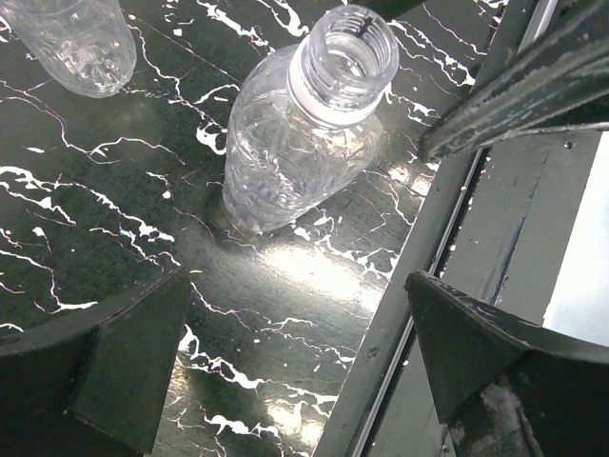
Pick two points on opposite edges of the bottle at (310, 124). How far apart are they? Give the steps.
Actual size ≈ 6.0 cm
Edge pixels: (264, 60), (351, 179)
Apparent size = sqrt((351 - 264)^2 + (179 - 60)^2) = 147 px
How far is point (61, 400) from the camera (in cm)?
7.4
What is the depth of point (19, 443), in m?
0.06
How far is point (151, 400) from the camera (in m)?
0.11
